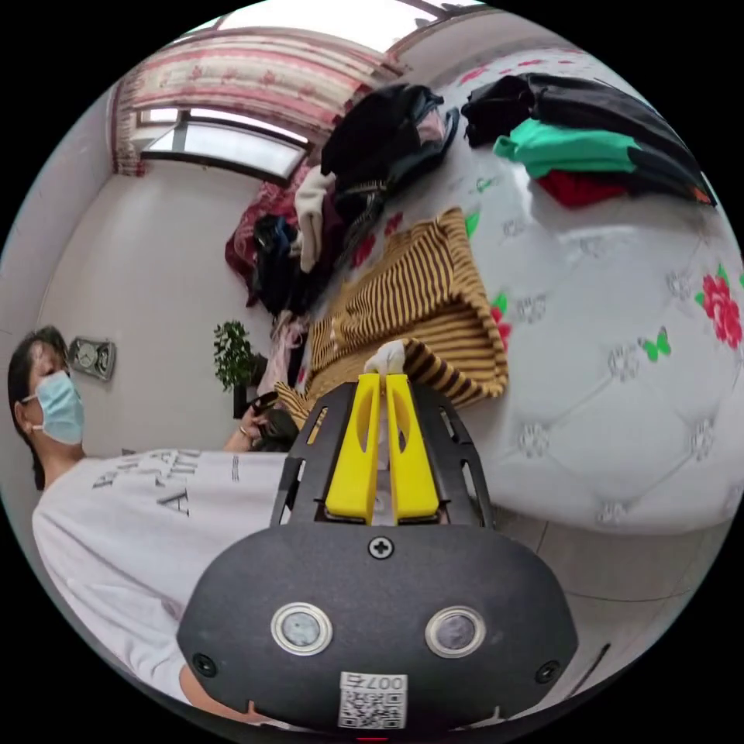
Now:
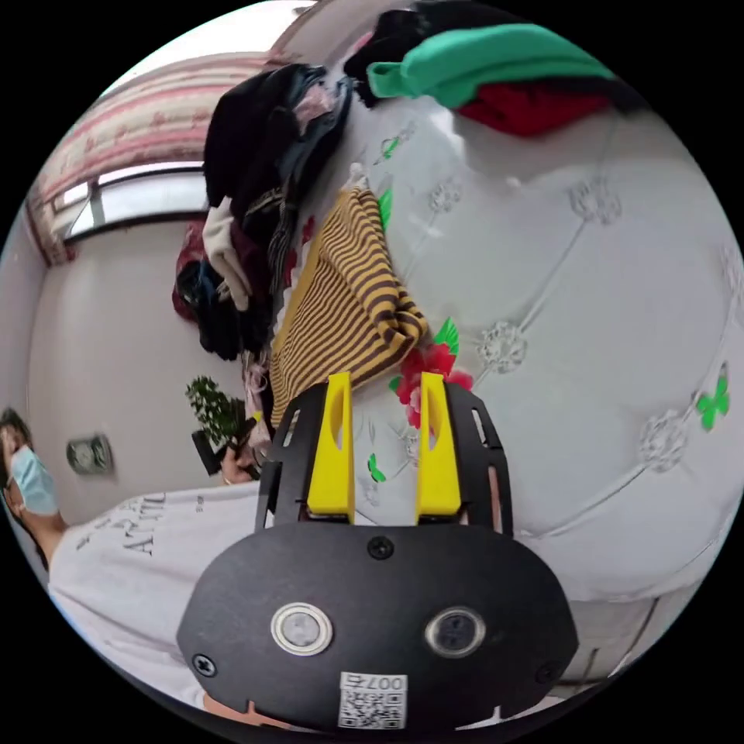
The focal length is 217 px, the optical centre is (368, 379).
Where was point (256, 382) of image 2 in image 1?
[292, 338]
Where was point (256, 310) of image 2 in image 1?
[316, 276]
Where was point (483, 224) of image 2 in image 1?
[532, 248]
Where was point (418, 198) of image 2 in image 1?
[496, 225]
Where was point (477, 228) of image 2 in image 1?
[528, 250]
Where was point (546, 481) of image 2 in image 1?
[552, 386]
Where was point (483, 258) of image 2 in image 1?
[528, 265]
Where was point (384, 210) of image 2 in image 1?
[470, 226]
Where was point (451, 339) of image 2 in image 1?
[501, 305]
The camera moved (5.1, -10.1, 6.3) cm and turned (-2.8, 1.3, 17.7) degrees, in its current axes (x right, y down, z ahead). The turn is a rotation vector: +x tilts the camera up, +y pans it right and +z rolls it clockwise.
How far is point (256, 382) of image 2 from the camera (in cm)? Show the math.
In image 1: (292, 338)
Lens distortion: too large to triangulate
Depth by eye ≈ 69.3 cm
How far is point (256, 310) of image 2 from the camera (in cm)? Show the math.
In image 1: (316, 276)
Lens distortion: too large to triangulate
Depth by eye ≈ 62.7 cm
